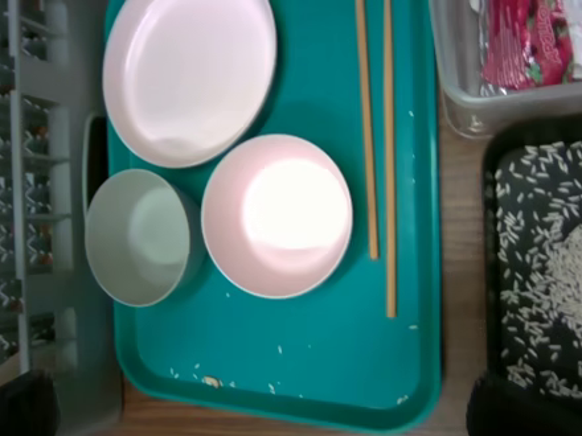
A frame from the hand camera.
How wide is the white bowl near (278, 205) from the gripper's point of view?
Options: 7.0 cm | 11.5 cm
11.5 cm
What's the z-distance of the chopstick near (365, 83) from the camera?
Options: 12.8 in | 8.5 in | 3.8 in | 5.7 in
12.8 in
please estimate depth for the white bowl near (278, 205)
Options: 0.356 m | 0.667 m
0.356 m
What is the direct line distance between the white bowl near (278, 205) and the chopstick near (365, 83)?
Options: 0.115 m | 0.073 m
0.115 m
